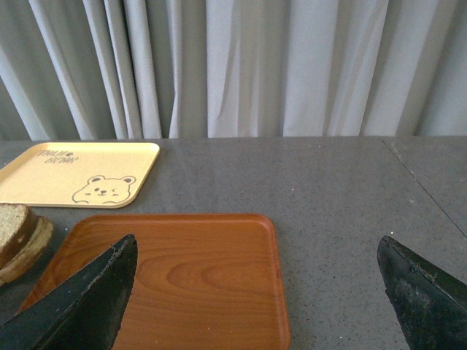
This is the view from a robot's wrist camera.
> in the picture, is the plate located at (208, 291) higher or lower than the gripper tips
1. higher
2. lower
2. lower
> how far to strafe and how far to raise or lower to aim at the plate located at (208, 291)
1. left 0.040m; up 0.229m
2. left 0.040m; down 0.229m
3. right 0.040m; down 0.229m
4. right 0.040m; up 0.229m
2. left 0.040m; down 0.229m
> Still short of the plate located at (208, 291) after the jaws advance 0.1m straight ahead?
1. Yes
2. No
1. Yes
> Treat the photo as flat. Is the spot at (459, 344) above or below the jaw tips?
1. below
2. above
1. below
